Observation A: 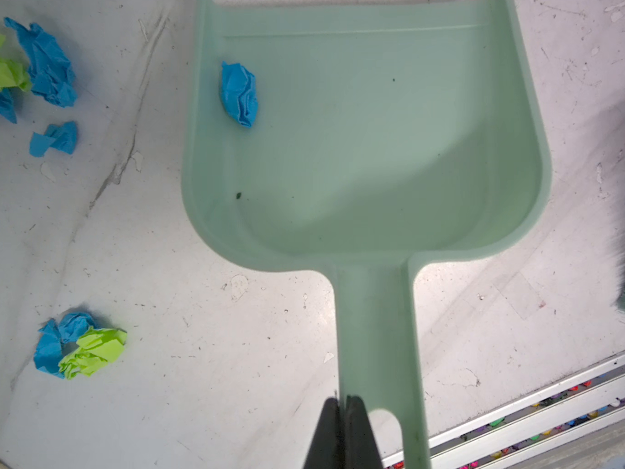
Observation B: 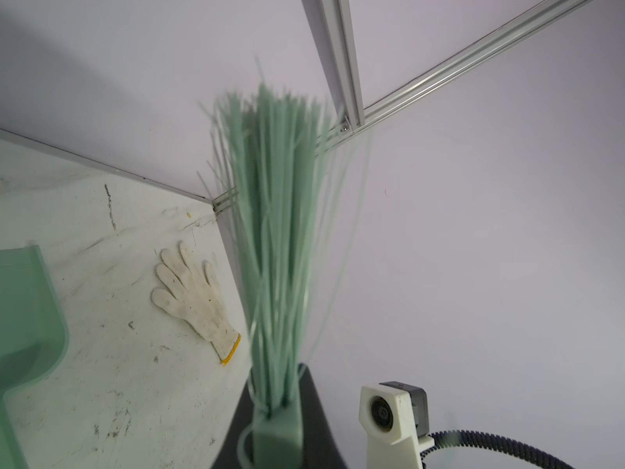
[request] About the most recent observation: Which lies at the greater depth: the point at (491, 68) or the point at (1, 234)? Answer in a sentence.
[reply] Of the point at (491, 68) and the point at (1, 234), the more remote from the camera is the point at (491, 68).
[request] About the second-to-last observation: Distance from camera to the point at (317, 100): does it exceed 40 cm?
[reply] no
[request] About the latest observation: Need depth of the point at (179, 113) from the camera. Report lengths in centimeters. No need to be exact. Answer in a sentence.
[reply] The z-distance from the camera to the point at (179, 113) is 38 cm.
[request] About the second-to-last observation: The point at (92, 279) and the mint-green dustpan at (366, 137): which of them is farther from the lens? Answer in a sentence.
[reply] Of the point at (92, 279) and the mint-green dustpan at (366, 137), the one with the larger depth is the point at (92, 279).
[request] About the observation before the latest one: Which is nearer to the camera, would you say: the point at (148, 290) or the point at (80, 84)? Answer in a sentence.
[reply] When the point at (148, 290) and the point at (80, 84) are compared by distance to the camera, the closer is the point at (80, 84).
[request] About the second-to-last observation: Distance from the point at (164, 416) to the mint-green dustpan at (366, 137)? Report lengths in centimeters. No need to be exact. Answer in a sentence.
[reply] A string stretched from the mint-green dustpan at (366, 137) to the point at (164, 416) would measure 24 cm.
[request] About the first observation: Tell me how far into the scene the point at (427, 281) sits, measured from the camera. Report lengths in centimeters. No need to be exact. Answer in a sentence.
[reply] Looking through the camera, the point at (427, 281) is about 20 cm away.
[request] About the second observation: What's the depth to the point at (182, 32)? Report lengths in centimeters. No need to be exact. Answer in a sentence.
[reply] The estimated depth of the point at (182, 32) from the camera is 28 cm.
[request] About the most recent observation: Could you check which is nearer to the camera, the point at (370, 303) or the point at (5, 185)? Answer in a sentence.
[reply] When the point at (370, 303) and the point at (5, 185) are compared by distance to the camera, the closer is the point at (5, 185).
